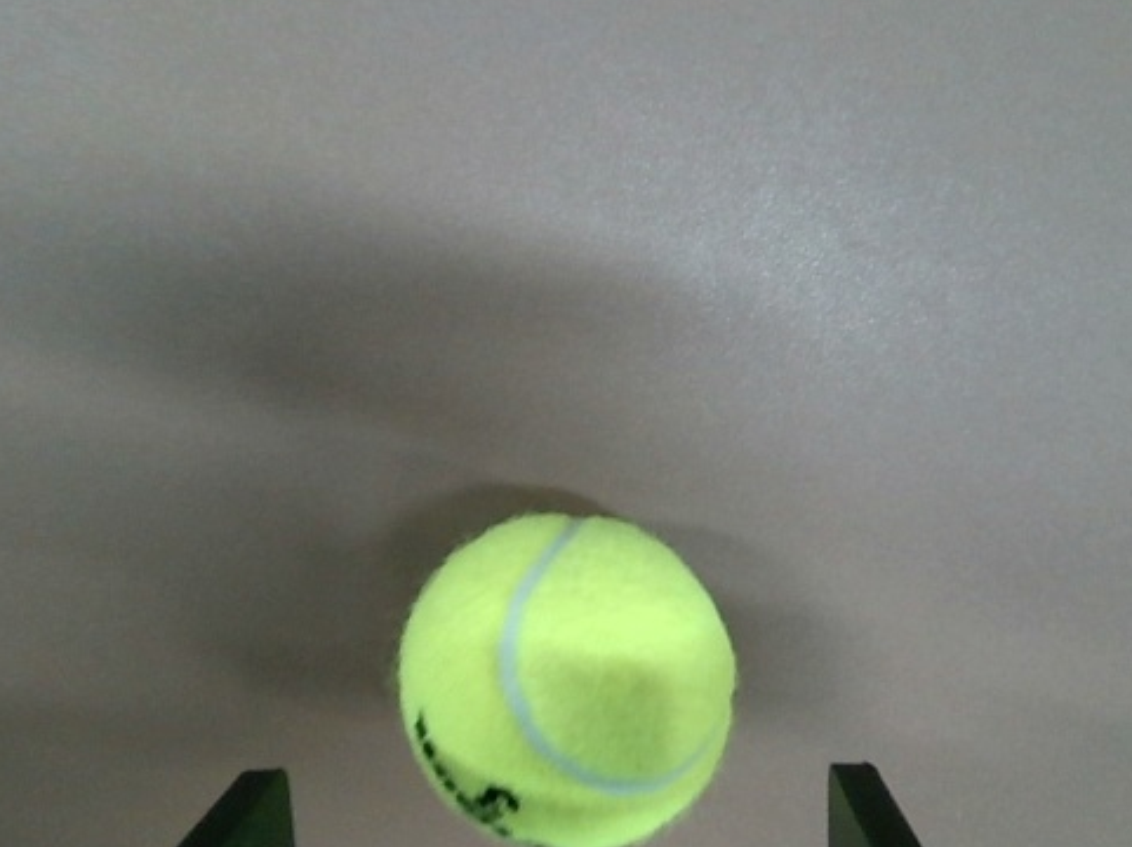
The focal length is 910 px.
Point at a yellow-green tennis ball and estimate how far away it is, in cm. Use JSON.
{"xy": [566, 664], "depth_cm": 15.9}
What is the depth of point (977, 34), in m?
0.194
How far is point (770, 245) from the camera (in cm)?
20.1
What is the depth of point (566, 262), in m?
0.201
